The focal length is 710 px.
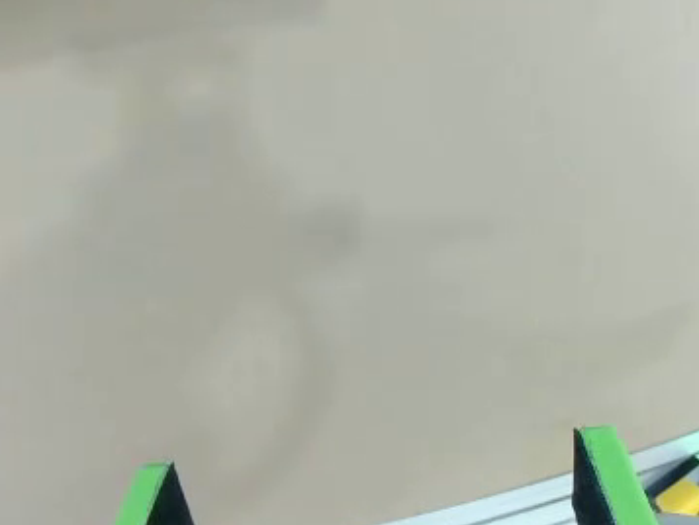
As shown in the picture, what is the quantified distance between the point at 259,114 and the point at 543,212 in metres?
0.189

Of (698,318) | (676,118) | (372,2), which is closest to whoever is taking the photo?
(372,2)

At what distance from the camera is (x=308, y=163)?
15.61 inches

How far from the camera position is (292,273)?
0.407 meters

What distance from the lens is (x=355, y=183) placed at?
15.95 inches

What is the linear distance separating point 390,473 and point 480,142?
0.718ft

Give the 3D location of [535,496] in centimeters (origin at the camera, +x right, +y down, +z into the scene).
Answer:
(18.0, 22.8, 65.0)

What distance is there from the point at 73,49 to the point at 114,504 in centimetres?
26.9

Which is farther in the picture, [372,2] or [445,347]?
[445,347]

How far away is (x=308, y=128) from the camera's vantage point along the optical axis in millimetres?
392

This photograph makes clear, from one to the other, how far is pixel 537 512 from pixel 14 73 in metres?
0.592

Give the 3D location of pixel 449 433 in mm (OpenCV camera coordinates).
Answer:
(65, 113, 456)

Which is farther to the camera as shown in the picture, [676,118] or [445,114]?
[676,118]

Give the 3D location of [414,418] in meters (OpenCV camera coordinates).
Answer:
(0.041, 0.100, 0.446)

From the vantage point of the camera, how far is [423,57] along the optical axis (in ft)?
1.313

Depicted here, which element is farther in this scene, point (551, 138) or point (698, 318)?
point (698, 318)

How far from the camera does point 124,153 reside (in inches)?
14.54

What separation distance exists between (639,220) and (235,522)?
13.22 inches

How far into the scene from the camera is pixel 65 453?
393 millimetres

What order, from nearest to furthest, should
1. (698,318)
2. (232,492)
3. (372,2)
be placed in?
(372,2) → (232,492) → (698,318)

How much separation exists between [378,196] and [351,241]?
0.031 meters

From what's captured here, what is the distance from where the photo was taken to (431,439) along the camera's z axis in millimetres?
453

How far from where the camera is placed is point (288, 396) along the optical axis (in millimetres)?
422
